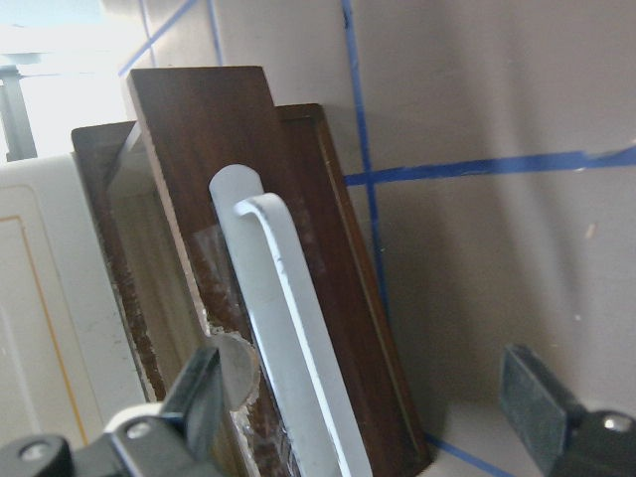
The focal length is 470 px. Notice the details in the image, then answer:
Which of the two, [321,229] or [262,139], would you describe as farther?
[321,229]

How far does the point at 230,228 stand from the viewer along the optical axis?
0.238m

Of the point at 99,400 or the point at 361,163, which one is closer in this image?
the point at 99,400

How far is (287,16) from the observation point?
422 millimetres

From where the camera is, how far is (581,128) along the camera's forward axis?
24.9 centimetres

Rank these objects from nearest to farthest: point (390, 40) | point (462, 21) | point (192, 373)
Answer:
point (192, 373), point (462, 21), point (390, 40)

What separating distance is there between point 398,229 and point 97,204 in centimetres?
22.3

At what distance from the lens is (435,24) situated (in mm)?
302

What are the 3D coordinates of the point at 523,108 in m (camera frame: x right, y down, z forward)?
(0.115, -0.075, 0.272)

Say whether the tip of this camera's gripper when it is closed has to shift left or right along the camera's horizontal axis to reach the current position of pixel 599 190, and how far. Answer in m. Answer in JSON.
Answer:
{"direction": "right", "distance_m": 0.136}

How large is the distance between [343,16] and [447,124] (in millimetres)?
131

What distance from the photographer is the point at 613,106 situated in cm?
23.4

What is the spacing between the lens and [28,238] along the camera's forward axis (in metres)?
0.285

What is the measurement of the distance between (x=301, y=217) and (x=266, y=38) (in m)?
0.261

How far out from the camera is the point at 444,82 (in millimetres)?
309

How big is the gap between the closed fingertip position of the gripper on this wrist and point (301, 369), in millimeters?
88

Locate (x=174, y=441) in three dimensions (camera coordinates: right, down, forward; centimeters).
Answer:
(-3.1, 4.2, 9.4)

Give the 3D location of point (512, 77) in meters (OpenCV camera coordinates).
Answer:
(0.109, -0.093, 0.272)

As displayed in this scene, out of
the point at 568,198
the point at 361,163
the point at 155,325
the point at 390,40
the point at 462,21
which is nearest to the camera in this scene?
the point at 568,198

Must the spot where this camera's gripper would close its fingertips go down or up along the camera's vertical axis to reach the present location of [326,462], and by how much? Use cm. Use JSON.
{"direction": "down", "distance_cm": 7.8}

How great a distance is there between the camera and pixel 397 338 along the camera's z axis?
1.368ft

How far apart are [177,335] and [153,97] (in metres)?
0.158

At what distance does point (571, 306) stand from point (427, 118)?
15.5cm

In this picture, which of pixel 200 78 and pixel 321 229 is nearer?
pixel 200 78

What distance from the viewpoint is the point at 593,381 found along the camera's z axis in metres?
0.282

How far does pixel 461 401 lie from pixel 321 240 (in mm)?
173

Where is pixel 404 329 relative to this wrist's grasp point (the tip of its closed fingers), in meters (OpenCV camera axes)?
(0.057, 0.042, 0.246)
